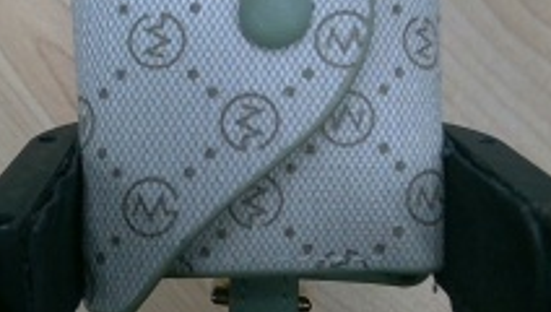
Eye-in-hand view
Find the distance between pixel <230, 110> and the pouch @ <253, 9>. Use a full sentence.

The segment joining pixel <230, 110> and the pouch @ <253, 9> has a length of 1.5 cm.

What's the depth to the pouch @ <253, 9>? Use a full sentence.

In this image, the depth of the pouch @ <253, 9> is roughly 7.9 cm.

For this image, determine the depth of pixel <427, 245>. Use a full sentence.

As far as I can tell, pixel <427, 245> is 9.0 cm from the camera.

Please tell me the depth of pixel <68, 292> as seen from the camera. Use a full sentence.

From where the picture was taken, pixel <68, 292> is about 8.0 cm away.

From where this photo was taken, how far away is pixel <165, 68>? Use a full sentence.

Measured from the camera, pixel <165, 68> is 8.0 cm away.

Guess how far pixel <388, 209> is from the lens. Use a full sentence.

The camera depth at pixel <388, 209> is 8.7 cm.

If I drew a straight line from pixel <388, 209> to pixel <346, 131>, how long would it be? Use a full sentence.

The segment joining pixel <388, 209> and pixel <346, 131> has a length of 1.3 cm.

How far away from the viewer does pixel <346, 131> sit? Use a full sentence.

In camera coordinates, pixel <346, 131> has a depth of 8.4 cm.

